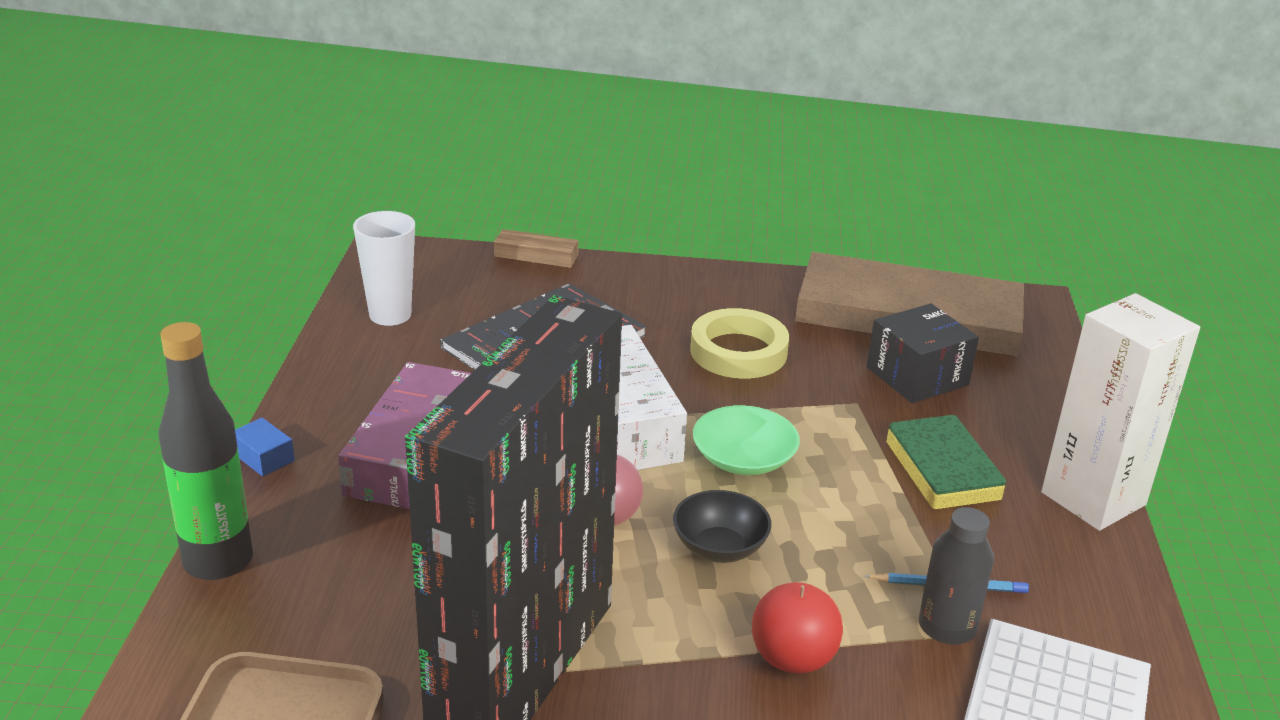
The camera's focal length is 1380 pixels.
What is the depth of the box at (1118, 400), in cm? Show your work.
Physical size ≈ 21.4 cm
Edges: (1082, 519), (1149, 300)
Apparent size = sqrt((1149 - 1082)^2 + (519 - 300)^2) = 229 px
Distance from the camera = focal length * physical size / apparent size = 1380 * 21.4 / 229 = 129.0 cm
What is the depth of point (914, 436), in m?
1.359
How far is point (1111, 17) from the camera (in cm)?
375.3
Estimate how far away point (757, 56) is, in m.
4.003
